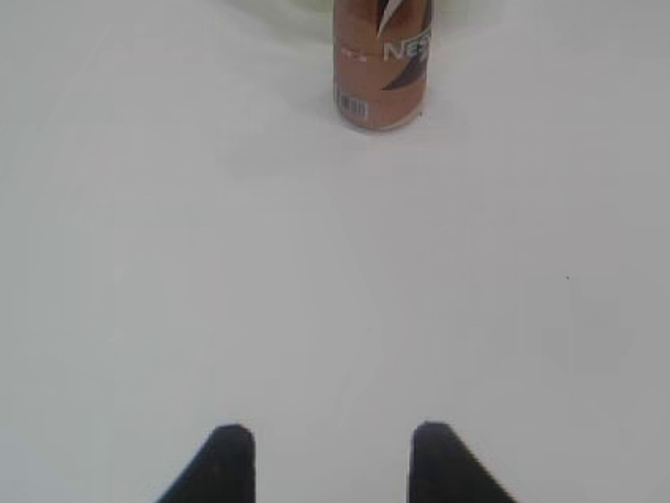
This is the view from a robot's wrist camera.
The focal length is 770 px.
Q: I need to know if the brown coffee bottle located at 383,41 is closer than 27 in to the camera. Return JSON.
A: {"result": true}
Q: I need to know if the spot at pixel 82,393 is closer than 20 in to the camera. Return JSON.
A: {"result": true}
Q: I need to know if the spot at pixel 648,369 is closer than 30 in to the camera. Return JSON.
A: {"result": true}
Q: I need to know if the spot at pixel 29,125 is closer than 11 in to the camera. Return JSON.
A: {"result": false}
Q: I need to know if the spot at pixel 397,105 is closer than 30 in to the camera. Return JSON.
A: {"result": true}
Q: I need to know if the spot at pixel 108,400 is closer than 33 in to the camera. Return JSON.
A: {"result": true}
